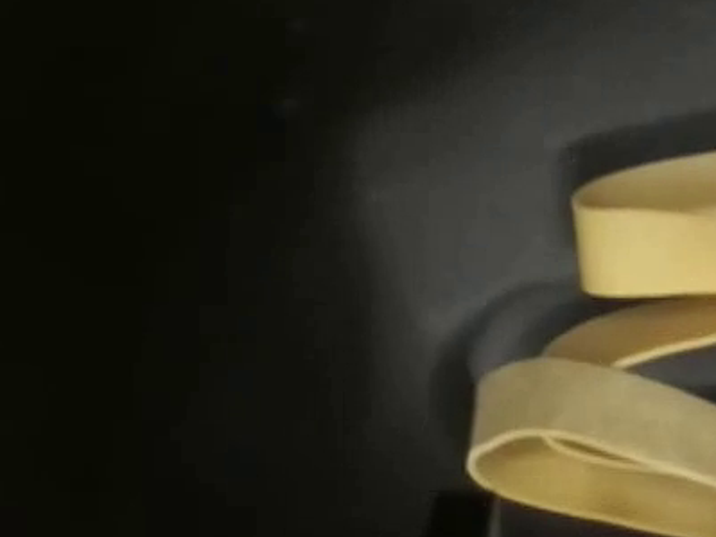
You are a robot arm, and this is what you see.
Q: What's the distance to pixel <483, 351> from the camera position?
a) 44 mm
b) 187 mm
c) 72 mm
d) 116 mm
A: b
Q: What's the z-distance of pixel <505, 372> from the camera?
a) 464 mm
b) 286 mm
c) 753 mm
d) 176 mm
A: d
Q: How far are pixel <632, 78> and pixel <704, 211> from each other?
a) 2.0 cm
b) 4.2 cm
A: a
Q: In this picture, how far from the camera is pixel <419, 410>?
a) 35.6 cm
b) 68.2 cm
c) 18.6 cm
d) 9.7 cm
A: c
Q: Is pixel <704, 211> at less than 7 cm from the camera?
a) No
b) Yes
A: a
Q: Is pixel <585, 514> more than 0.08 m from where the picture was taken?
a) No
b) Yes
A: b
